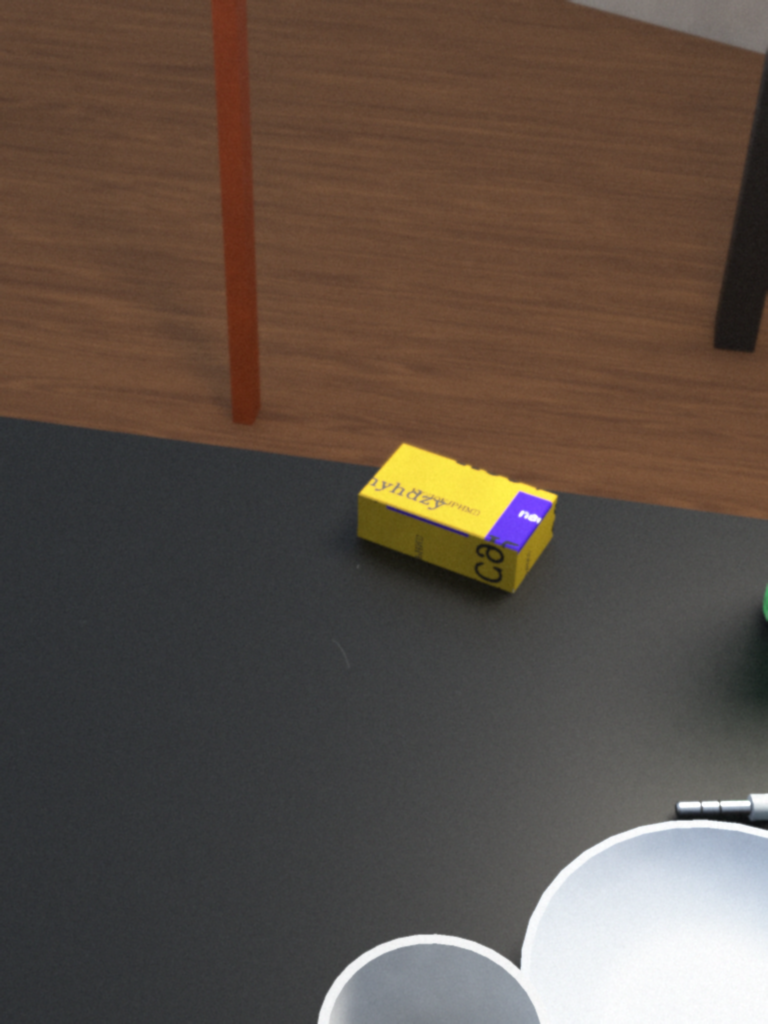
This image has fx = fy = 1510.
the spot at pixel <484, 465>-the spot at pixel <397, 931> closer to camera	the spot at pixel <397, 931>
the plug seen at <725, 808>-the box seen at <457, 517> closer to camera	the plug
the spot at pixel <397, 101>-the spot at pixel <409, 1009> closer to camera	the spot at pixel <409, 1009>
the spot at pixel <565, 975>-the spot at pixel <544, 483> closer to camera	the spot at pixel <565, 975>
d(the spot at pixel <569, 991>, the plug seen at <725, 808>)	11.1 centimeters
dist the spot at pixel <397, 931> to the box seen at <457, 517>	21.1 centimeters
